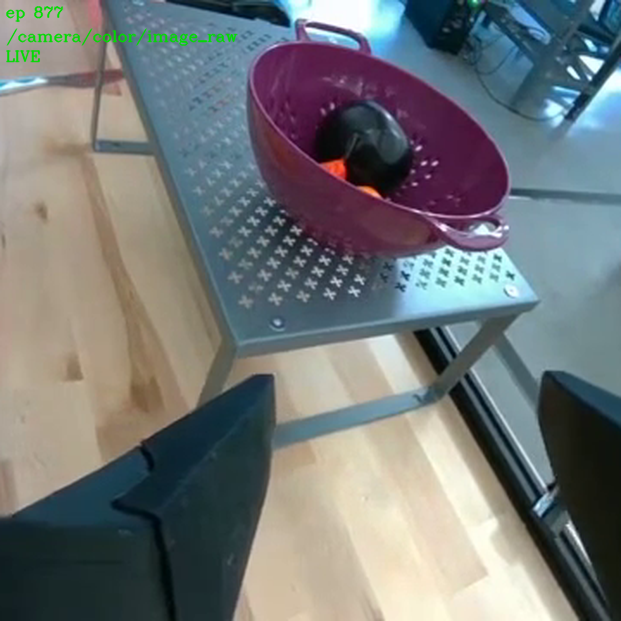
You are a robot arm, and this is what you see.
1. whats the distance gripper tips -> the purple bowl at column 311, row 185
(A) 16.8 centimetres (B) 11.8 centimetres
A
